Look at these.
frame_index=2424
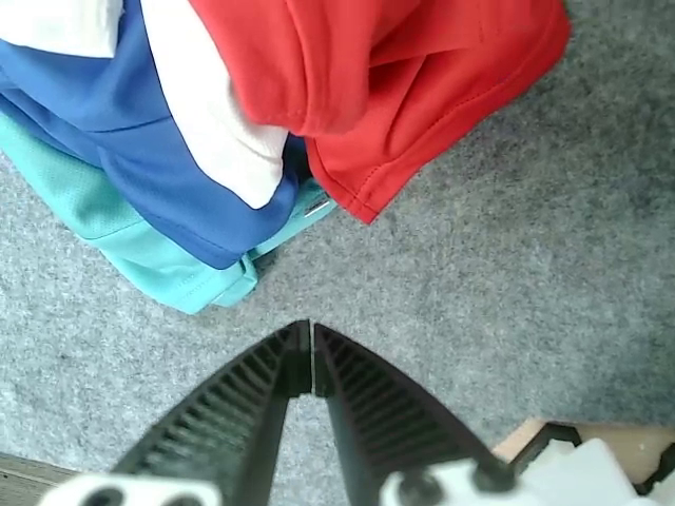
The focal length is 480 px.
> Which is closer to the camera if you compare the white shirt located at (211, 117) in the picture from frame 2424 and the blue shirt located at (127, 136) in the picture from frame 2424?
The white shirt
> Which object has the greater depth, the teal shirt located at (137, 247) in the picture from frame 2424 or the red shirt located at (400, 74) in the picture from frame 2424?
The teal shirt
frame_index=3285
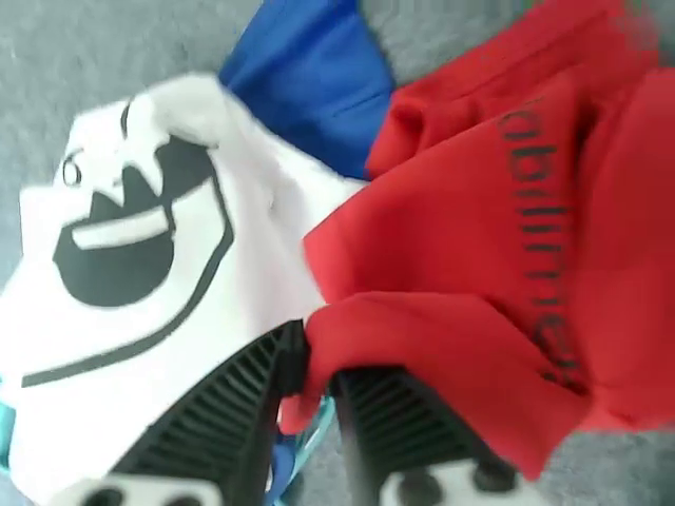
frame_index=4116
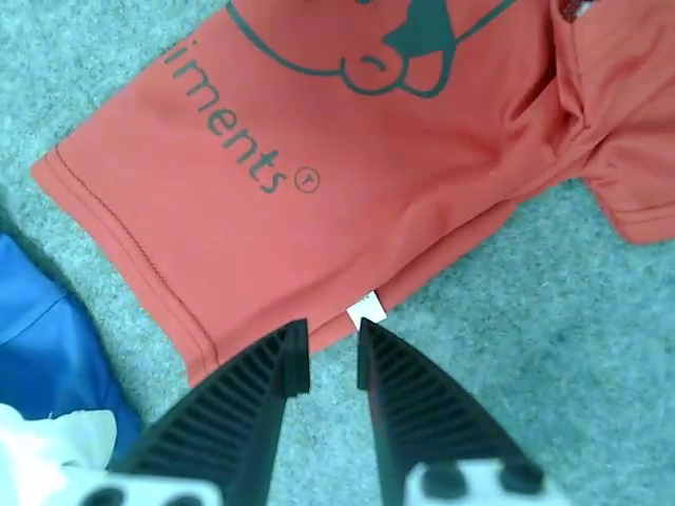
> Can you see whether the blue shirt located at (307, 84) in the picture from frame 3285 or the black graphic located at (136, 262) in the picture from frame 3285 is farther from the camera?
The blue shirt
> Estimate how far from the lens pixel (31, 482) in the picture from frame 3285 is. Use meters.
0.151 m
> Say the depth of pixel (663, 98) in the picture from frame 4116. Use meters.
0.201 m
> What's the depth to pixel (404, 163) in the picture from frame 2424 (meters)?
0.217 m
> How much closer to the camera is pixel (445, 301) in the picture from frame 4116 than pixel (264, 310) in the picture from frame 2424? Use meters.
0.036 m
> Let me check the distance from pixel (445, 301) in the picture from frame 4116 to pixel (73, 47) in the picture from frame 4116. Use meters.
0.209 m
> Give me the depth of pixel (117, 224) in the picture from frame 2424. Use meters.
0.217 m
